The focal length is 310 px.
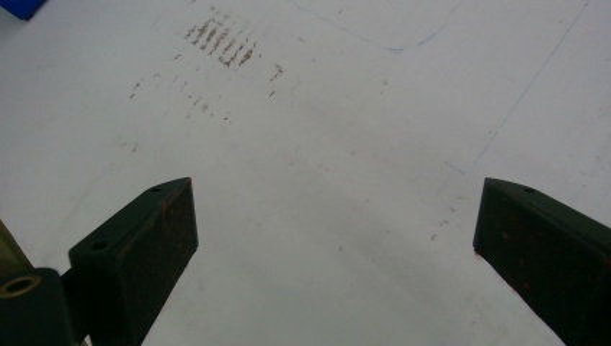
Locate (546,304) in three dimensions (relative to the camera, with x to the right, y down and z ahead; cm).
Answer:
(5.8, 3.1, 7.4)

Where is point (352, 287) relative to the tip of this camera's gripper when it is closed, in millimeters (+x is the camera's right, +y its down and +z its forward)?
(25, 76, 113)

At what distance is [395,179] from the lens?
24.3 centimetres

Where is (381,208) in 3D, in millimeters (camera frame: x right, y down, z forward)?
(58, 27, 238)

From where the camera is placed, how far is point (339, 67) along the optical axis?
0.286 meters

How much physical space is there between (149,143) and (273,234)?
159 mm

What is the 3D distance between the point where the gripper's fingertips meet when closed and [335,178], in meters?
0.142

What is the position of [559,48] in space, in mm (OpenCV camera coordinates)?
(203, -99, 248)

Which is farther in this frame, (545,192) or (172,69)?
(172,69)

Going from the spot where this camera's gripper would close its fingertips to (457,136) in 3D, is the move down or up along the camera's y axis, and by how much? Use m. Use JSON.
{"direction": "up", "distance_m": 0.035}

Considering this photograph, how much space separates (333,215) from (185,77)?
0.693 feet

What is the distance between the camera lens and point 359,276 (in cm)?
22.7

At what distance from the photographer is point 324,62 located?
0.291 metres

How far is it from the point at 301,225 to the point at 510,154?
0.541 feet

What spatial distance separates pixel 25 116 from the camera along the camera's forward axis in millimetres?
354

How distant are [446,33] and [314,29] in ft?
0.394

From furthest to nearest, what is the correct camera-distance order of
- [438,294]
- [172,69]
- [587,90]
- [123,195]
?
[172,69] → [123,195] → [587,90] → [438,294]

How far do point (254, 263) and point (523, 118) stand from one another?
0.235 m

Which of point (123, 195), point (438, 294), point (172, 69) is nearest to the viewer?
point (438, 294)

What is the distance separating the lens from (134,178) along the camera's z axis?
296 mm

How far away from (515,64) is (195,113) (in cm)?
28.4

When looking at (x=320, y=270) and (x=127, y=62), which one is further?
(x=127, y=62)

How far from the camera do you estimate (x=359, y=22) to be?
297 millimetres

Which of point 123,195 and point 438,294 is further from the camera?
point 123,195

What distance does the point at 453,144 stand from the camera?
24.2 centimetres

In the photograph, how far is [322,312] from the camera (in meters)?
0.224

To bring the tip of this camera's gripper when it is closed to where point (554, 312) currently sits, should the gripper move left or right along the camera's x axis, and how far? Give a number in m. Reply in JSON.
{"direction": "right", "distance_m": 0.049}
